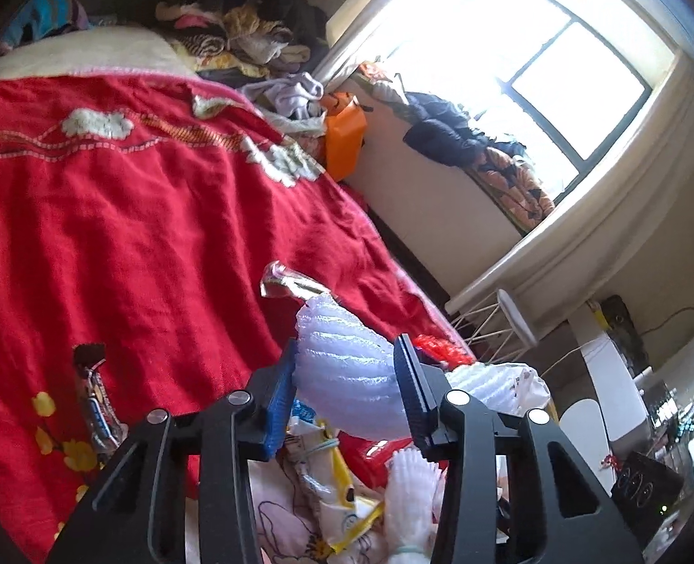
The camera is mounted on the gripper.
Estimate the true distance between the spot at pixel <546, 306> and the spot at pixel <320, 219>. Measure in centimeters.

Roughly 140.1 centimeters

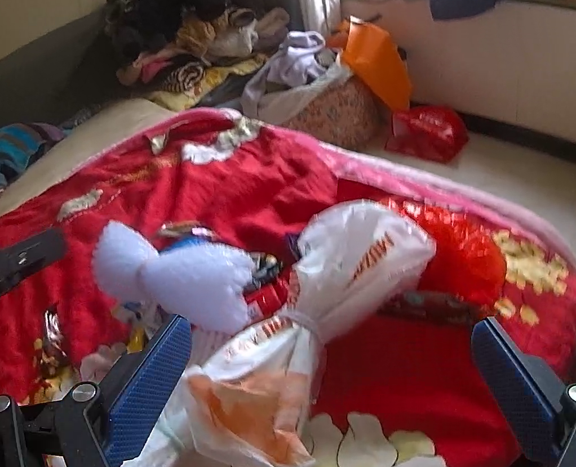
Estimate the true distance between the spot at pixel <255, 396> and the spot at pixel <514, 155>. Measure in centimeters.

Roughly 147.9 centimeters

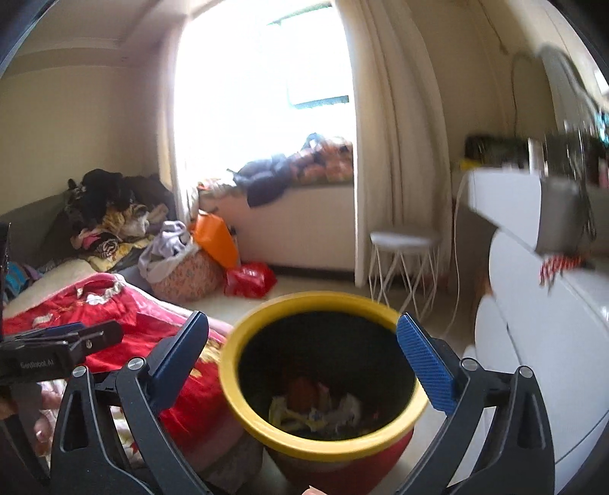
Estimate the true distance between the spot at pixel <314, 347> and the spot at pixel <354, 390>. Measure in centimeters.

Roughly 12.1 centimeters

